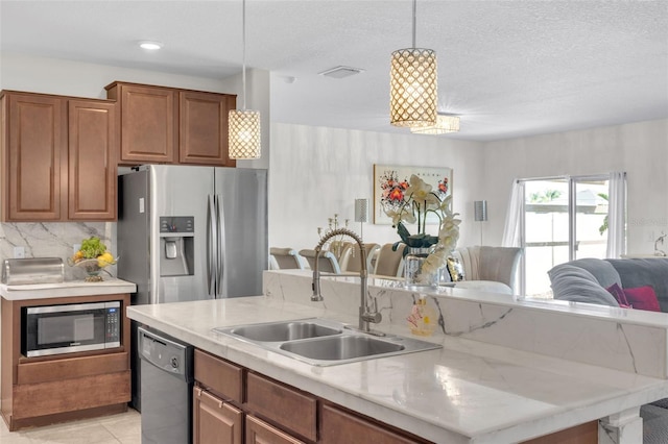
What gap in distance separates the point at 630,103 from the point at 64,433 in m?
5.91

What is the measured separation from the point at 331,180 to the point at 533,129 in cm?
277

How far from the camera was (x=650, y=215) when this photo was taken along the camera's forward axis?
7.61 metres

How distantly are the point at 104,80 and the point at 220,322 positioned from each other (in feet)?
9.80

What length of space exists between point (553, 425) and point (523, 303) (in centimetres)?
70

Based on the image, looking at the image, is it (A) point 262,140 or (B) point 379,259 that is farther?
(B) point 379,259

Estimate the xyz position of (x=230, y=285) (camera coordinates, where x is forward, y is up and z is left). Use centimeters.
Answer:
(457, -46, 76)

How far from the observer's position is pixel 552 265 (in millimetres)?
9039

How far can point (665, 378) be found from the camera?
1.63m

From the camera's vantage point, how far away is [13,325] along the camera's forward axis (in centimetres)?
402

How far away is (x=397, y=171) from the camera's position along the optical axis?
880 centimetres

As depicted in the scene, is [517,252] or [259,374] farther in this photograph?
[517,252]

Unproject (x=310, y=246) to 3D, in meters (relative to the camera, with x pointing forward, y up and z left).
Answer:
(8.07, -0.32, 0.30)

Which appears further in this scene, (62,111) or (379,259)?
(379,259)

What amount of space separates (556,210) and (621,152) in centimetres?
133

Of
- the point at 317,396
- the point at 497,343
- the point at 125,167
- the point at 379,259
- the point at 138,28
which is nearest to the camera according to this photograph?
the point at 317,396

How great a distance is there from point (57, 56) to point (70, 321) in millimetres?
1952

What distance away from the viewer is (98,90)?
4840 mm

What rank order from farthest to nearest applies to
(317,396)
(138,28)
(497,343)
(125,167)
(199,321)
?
(125,167) > (138,28) > (199,321) > (497,343) > (317,396)

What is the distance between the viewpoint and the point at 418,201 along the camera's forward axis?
2.36 metres

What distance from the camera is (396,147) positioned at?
348 inches

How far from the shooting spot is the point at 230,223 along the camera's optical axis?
4.58m

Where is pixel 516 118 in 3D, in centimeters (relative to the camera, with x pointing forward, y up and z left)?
(728, 121, -212)
